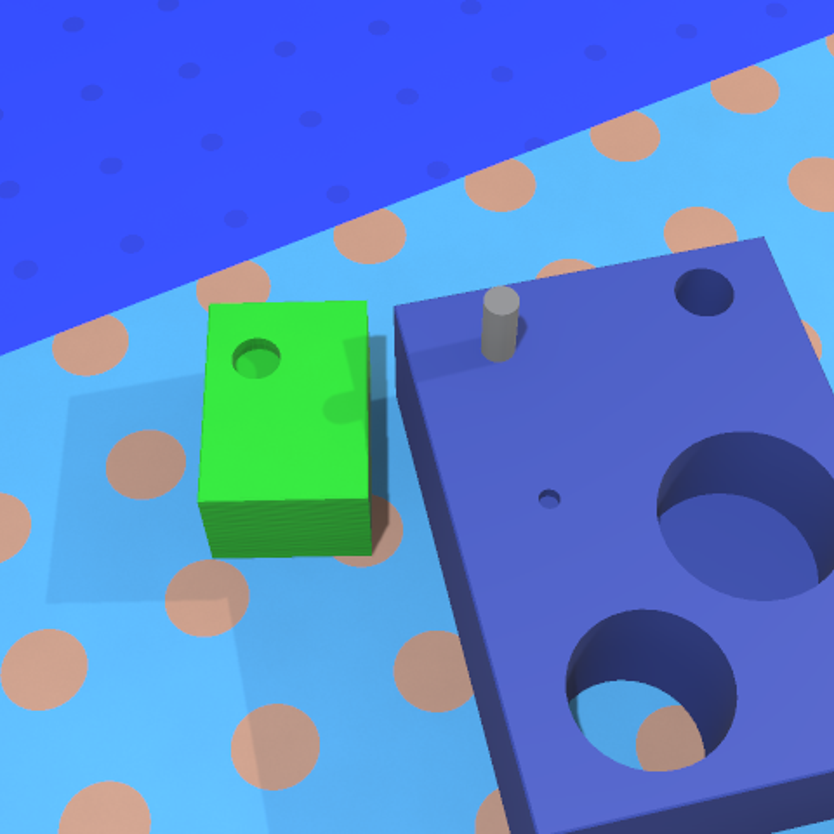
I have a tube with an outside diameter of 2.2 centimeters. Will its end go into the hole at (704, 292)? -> nope
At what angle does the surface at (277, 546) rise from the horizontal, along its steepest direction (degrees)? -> 90
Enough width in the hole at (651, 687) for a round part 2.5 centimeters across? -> yep
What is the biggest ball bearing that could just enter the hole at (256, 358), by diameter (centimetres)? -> 1.3
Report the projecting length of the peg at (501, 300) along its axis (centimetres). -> 2.1
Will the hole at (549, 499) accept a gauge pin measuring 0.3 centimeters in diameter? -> yep
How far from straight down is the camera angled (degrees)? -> 31
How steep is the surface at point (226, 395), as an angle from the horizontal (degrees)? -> 0
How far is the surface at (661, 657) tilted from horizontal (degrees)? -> 90
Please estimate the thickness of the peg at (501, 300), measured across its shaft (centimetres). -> 0.9
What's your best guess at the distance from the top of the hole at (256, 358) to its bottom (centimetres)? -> 0.5
